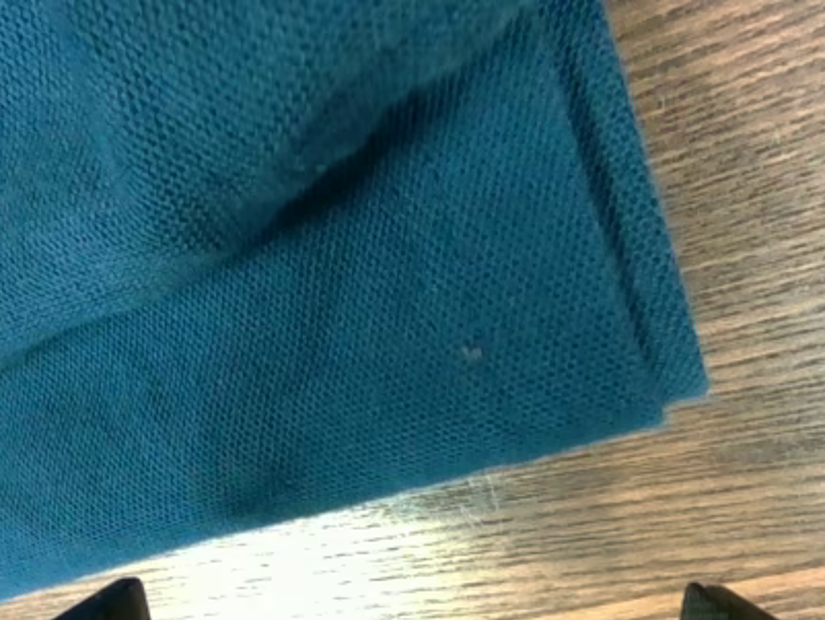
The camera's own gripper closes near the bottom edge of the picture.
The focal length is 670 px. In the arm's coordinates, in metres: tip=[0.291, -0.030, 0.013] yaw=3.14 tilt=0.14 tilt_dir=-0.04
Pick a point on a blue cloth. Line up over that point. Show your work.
Blue cloth: at (227, 274)
Spot straight below the gripper: (451, 506)
Offset right in the image: about -0.032 m
Offset up in the image: about 0.043 m
Image right, in the arm's axes = (cos(yaw), sin(yaw)) = (cos(3.14), sin(3.14)) = (-1.000, 0.002)
Image up, in the arm's axes = (-sin(yaw), cos(yaw)) = (-0.002, -1.000)
Move = offset right * image right + offset up * image up = -0.032 * (-1.000, 0.002) + 0.043 * (-0.002, -1.000) = (0.032, -0.043) m
Goal = tip + move = (0.291, -0.030) + (0.032, -0.043) = (0.323, -0.073) m
Length of the move = sqrt(0.032^2 + (-0.043)^2) = 0.054 m
Lined up to begin with (within 0.02 m)? 0.054 >= 0.02, so no
